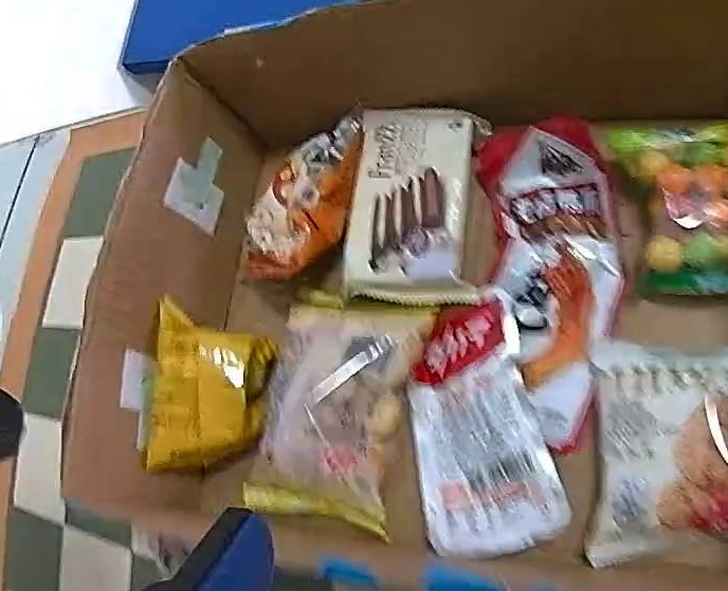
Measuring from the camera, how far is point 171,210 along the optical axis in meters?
0.356

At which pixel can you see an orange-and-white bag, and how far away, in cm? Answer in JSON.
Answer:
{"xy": [299, 210], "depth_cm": 34.9}

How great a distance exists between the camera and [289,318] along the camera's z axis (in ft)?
1.157

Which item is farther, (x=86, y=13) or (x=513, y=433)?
(x=86, y=13)

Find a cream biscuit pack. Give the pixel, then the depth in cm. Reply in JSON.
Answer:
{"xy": [411, 210], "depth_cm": 32.8}

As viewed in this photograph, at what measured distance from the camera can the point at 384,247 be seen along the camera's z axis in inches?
12.88

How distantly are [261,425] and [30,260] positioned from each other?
13.39 inches

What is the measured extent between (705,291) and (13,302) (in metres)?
0.543

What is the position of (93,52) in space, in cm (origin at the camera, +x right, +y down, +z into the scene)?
(-39.4, -33.7, 82.2)

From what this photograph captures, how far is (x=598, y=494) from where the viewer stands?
0.874 feet

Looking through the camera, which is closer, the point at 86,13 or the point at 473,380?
the point at 473,380

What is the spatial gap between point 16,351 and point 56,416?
0.306 ft

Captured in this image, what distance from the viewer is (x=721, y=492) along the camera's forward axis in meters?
0.226

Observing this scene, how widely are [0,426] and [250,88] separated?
10.53 inches

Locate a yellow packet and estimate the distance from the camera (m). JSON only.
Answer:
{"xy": [204, 401], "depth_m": 0.323}

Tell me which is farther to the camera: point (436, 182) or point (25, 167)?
point (25, 167)

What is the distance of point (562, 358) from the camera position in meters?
0.290

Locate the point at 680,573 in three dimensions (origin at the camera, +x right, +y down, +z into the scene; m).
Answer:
(0.125, 0.114, 0.226)

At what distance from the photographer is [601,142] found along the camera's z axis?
31.8 centimetres

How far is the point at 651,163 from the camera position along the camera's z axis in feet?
0.935
